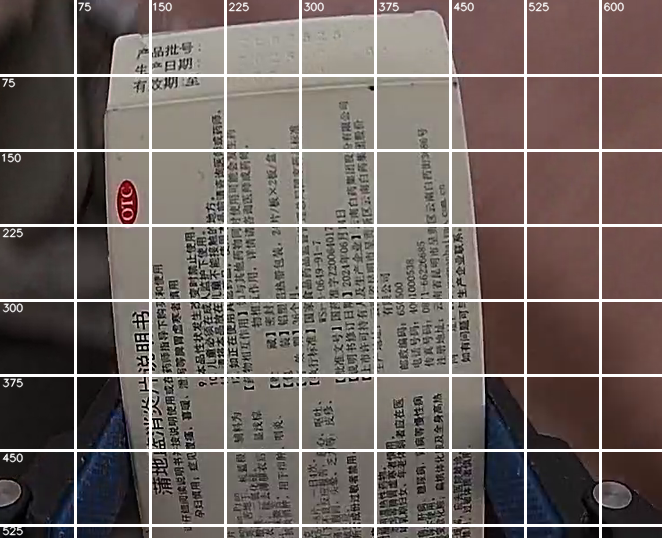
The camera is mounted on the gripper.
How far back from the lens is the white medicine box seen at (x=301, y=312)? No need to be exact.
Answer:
The white medicine box seen at (x=301, y=312) has a depth from the camera of 10 cm.
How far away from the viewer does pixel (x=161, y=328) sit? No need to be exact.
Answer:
The photo places pixel (x=161, y=328) at a depth of 10 cm.
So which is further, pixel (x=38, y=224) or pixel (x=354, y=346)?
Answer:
Between pixel (x=38, y=224) and pixel (x=354, y=346), the greater distance from the camera belongs to pixel (x=38, y=224).
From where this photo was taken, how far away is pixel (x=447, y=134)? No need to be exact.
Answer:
Pixel (x=447, y=134) is at a depth of 10 cm.
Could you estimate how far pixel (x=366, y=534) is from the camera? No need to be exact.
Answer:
The estimated depth of pixel (x=366, y=534) from the camera is 10 cm.
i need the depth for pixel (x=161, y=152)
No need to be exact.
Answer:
The depth of pixel (x=161, y=152) is 10 cm.
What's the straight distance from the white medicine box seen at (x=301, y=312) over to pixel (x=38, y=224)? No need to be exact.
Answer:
The real-world distance between the white medicine box seen at (x=301, y=312) and pixel (x=38, y=224) is approximately 59 cm.
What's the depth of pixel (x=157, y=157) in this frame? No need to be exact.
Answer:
In this image, the depth of pixel (x=157, y=157) is roughly 10 cm.
